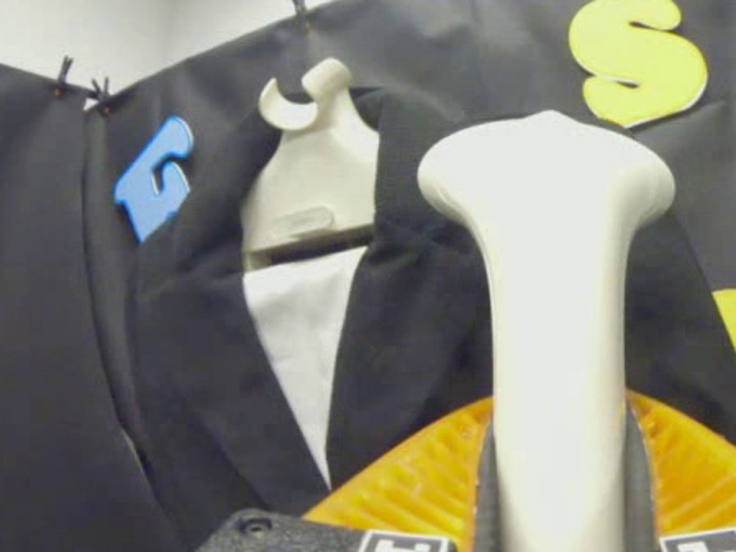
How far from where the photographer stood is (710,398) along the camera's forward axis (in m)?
0.188

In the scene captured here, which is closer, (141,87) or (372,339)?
(372,339)

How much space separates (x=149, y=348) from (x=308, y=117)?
7.95 inches

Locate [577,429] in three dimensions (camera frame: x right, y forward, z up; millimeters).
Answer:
(42, 104, -40)

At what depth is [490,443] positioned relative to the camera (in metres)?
0.115

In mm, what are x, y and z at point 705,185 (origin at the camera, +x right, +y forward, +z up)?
(441, 584, 129)

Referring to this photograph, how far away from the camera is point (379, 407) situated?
249 millimetres

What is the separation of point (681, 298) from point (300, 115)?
257mm

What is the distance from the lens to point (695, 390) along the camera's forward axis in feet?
0.630

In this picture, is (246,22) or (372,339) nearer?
(372,339)

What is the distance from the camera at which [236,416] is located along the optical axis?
0.969ft

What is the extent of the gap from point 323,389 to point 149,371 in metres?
0.140

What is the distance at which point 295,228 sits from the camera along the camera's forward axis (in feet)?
1.034

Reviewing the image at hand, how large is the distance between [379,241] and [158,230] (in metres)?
0.175

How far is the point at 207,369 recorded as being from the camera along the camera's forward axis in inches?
12.05

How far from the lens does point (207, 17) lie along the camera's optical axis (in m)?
1.658

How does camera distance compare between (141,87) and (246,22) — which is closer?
(141,87)

